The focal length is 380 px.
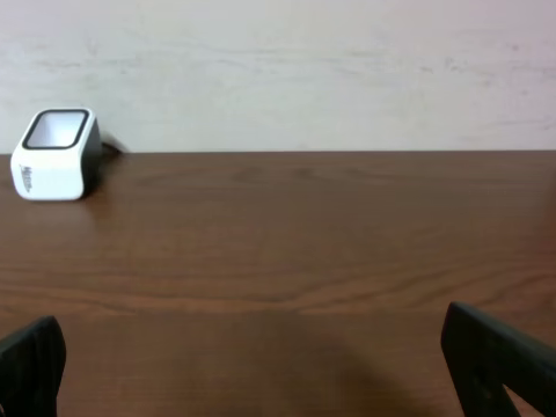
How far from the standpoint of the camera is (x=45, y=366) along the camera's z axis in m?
0.08

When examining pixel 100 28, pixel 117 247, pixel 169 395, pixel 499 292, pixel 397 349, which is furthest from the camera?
pixel 100 28

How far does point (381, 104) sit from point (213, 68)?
0.835 ft

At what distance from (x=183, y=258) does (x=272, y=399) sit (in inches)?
6.59

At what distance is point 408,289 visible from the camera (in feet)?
1.14

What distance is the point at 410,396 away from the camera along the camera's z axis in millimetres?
260

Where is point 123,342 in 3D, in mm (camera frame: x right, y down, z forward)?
(-120, 103, 280)

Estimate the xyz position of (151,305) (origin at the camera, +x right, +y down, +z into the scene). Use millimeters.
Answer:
(-109, 83, 314)

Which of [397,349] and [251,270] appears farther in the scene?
[251,270]

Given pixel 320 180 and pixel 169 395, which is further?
pixel 320 180

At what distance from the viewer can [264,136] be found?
23.20 inches

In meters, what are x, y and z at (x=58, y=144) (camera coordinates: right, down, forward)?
(-0.274, -0.081, 0.445)

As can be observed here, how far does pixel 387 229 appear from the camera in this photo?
0.43 metres

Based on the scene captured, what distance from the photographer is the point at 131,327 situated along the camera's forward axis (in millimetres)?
294

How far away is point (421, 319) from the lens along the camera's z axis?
1.049ft

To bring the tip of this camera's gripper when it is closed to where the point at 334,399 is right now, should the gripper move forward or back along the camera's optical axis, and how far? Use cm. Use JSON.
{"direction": "forward", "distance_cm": 16.0}

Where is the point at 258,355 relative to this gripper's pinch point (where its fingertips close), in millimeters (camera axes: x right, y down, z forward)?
(-6, 75, 185)

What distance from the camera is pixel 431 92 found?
57.4cm

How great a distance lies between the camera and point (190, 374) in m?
0.26

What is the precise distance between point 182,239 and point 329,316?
176 mm

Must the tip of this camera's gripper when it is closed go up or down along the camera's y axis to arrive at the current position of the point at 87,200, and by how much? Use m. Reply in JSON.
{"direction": "up", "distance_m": 0.044}

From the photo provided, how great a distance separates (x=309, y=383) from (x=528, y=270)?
0.835 feet

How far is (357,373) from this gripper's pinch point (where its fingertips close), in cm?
20.6

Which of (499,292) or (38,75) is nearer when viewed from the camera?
(499,292)

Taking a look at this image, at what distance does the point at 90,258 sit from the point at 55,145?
175 millimetres

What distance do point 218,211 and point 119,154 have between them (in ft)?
0.78

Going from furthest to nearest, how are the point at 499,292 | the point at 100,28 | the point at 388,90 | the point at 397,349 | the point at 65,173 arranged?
the point at 388,90 > the point at 100,28 > the point at 65,173 > the point at 499,292 > the point at 397,349
